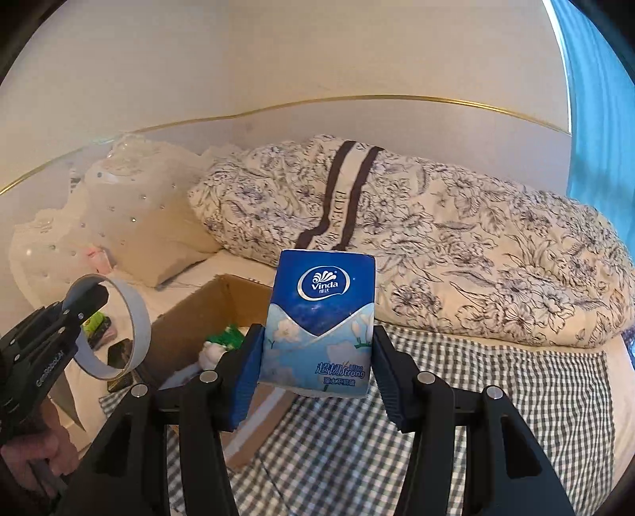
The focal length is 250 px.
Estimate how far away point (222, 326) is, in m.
0.475
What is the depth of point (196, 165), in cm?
116.9
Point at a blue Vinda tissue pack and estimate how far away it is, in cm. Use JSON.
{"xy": [318, 332], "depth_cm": 9.8}
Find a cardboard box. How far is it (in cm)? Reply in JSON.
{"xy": [228, 300], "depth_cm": 47.7}
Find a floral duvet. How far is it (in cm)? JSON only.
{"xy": [477, 255], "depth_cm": 52.9}
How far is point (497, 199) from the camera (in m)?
0.566
